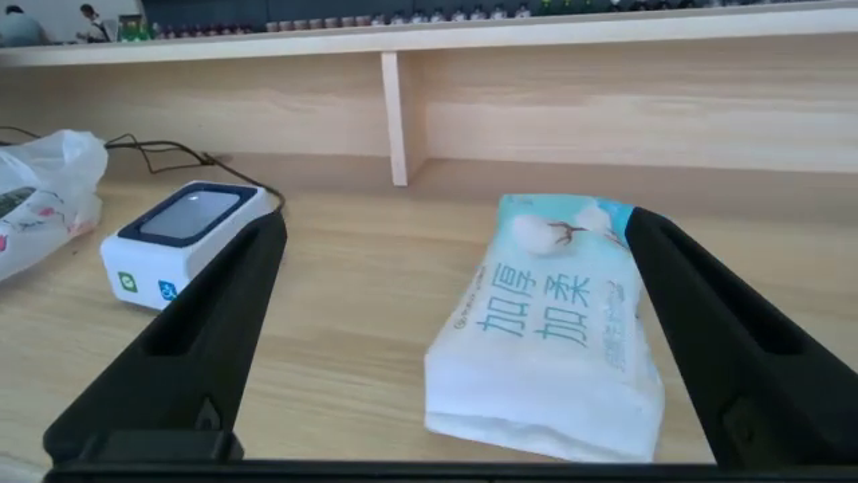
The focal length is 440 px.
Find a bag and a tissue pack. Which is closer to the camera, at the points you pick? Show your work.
Bag: at (51, 168), depth ≈ 53.0 cm
Tissue pack: at (543, 381), depth ≈ 19.5 cm
Depths: 19.5 < 53.0
Answer: tissue pack
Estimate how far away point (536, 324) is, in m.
0.218
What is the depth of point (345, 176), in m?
0.564
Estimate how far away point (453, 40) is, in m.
0.436
